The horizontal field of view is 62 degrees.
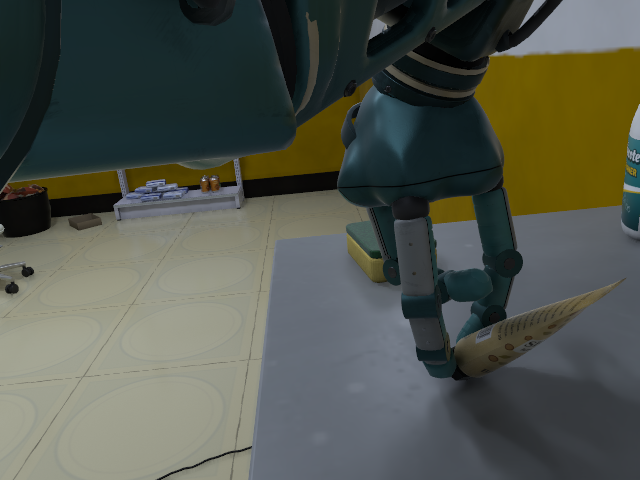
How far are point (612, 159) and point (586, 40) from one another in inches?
7.90

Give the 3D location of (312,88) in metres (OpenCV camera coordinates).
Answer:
(-0.002, -0.039, 0.136)

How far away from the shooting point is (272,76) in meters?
0.12

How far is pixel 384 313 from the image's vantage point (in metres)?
0.43

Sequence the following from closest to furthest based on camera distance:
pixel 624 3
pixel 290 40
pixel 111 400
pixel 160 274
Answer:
1. pixel 290 40
2. pixel 624 3
3. pixel 111 400
4. pixel 160 274

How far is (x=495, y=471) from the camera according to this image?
0.848 ft

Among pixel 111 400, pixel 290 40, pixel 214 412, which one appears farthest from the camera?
pixel 111 400

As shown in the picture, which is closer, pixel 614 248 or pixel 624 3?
pixel 614 248

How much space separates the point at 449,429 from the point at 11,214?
13.370ft

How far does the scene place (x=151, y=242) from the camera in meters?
3.37

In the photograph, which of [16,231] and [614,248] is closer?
[614,248]

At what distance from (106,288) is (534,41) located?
233.1 centimetres

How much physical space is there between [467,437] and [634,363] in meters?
0.13

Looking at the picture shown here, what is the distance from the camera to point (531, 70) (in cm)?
105.2

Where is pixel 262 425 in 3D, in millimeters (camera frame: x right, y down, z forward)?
(-33, 108, 308)

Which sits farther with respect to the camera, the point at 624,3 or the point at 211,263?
the point at 211,263

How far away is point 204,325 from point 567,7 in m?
1.75

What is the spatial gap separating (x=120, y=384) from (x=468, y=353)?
1.77 meters

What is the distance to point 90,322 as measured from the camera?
91.64 inches

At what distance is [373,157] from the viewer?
0.28 metres

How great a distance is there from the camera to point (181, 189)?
4036 millimetres

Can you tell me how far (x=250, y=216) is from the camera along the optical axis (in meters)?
3.74

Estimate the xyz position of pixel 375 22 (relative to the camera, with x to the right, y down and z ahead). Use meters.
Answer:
(0.309, -1.210, 2.940)
